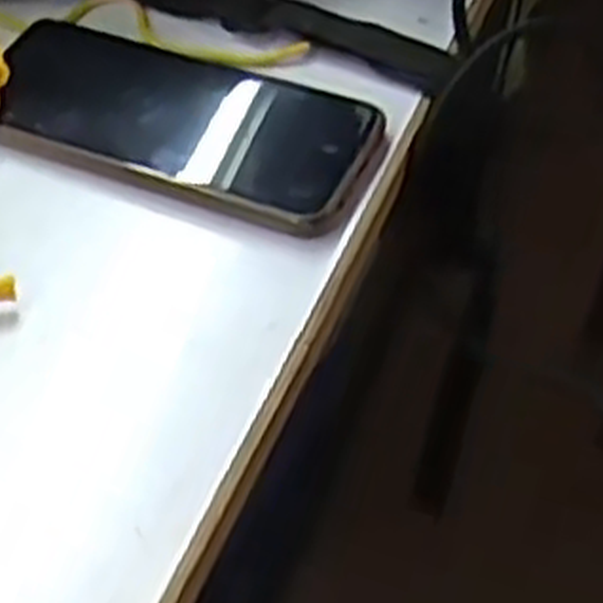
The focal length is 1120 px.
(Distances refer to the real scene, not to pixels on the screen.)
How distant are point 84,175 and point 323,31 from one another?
0.13 metres

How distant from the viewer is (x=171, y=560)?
316 mm

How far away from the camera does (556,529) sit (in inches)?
45.93

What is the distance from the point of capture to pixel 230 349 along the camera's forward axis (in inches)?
14.81

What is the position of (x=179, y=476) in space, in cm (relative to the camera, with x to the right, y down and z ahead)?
(-3.7, 5.2, 33.8)

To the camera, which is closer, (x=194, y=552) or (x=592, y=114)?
(x=194, y=552)

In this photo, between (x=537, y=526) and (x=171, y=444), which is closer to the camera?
(x=171, y=444)

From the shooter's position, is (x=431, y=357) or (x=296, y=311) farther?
(x=431, y=357)

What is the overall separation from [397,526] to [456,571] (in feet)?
0.26

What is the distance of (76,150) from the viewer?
0.42m

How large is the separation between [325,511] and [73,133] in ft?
2.58

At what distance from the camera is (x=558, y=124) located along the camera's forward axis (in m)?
1.42

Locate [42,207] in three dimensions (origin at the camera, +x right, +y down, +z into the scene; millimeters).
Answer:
(-98, -36, 418)

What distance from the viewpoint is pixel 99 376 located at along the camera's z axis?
0.37 m

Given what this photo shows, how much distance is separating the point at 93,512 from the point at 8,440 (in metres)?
0.04

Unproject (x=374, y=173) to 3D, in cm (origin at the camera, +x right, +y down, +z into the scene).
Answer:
(2.8, -5.0, 43.9)

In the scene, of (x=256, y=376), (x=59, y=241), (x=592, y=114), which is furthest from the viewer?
(x=592, y=114)

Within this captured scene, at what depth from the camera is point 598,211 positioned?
4.890 feet

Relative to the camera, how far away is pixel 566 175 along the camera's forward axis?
146.7 cm

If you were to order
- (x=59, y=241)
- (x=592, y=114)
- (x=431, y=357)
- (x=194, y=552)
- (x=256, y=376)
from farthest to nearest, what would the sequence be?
(x=592, y=114), (x=431, y=357), (x=59, y=241), (x=256, y=376), (x=194, y=552)

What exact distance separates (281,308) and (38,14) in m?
0.21

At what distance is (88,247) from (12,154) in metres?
0.06

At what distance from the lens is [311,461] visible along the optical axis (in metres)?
1.13
